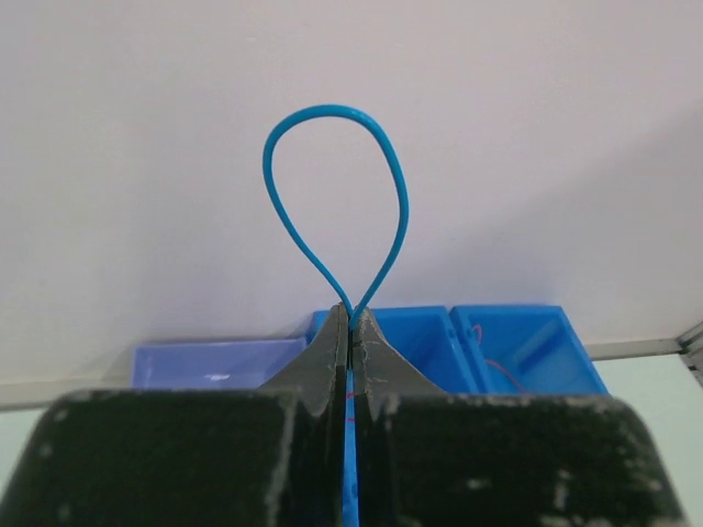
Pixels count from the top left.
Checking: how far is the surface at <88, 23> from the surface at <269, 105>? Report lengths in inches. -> 3.7
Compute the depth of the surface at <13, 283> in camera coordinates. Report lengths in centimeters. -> 32.4
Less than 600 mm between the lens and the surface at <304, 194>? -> yes
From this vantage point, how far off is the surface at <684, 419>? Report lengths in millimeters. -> 621
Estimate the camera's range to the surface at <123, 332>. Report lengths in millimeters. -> 401
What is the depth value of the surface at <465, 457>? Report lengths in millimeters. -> 31
